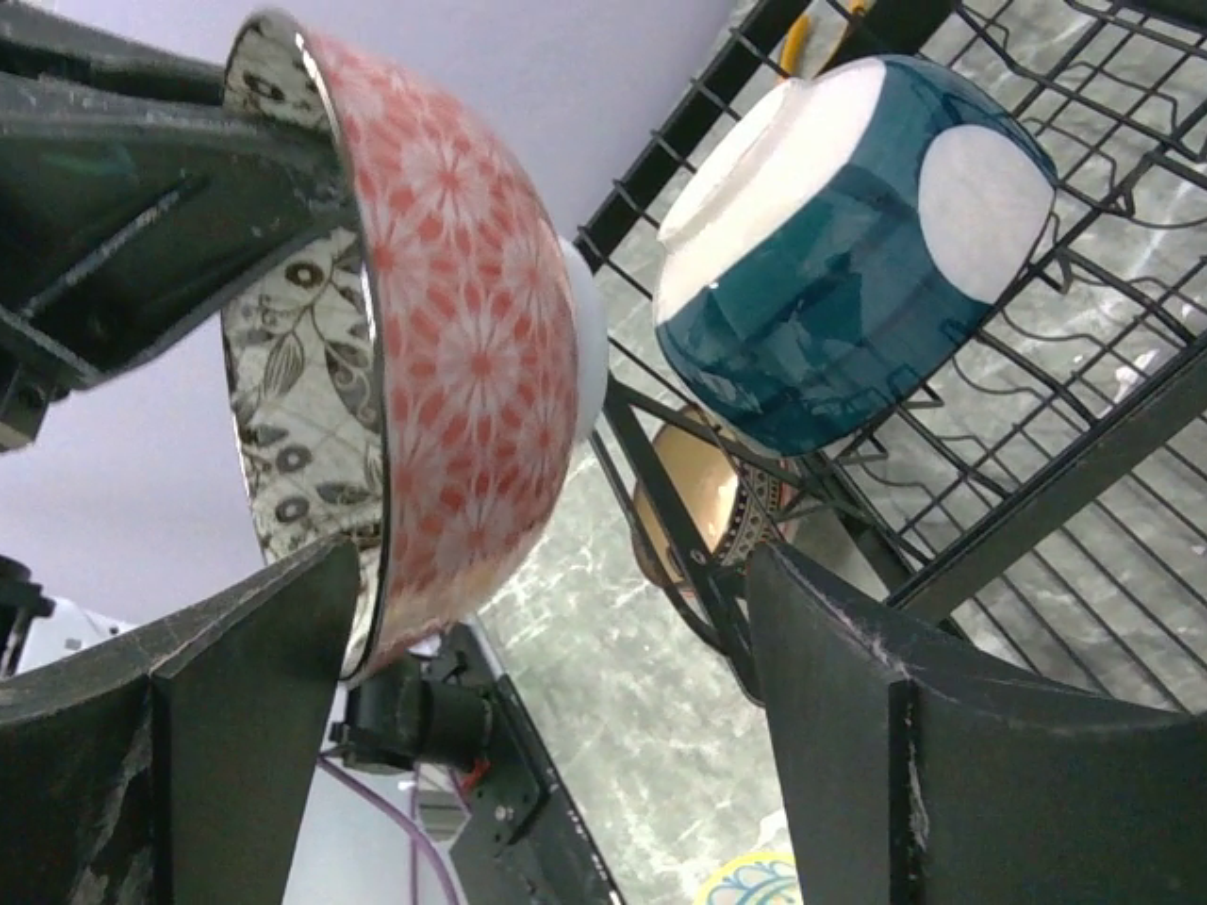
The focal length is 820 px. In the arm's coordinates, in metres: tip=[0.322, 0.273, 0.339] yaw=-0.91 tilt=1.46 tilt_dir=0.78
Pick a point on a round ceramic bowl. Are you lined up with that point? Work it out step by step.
Round ceramic bowl: at (417, 353)
Where the gripper would land, going straight down: (1150, 767)
Error right in the picture ≈ 0.028 m, after correcting for the viewing angle (in raw pixels, the point is left of the landing spot)
Error up in the picture ≈ 0.005 m
Picture right, in the arm's axes = (cos(yaw), sin(yaw)) = (cos(-0.91), sin(-0.91)) = (0.614, -0.790)
Picture up, in the arm's axes = (-sin(yaw), cos(yaw)) = (0.790, 0.614)
Move = error right × picture right + error up × picture up = 0.028 × (0.614, -0.790) + 0.005 × (0.790, 0.614) = (0.021, -0.019) m
New position = tip + move = (0.322, 0.273) + (0.021, -0.019) = (0.343, 0.254) m
Length of the move = √(0.021² + (-0.019)²) = 0.028 m
Lined up (within 0.02 m)? 0.028 ≥ 0.02, so no
